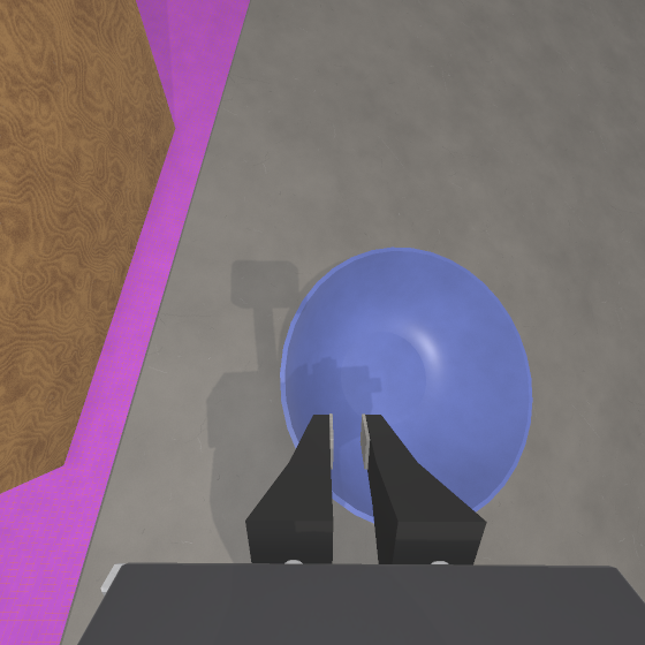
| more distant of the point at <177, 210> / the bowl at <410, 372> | point at <177, 210> |
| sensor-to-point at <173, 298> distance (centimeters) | 22.9 |
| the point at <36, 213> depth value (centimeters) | 48.2 |
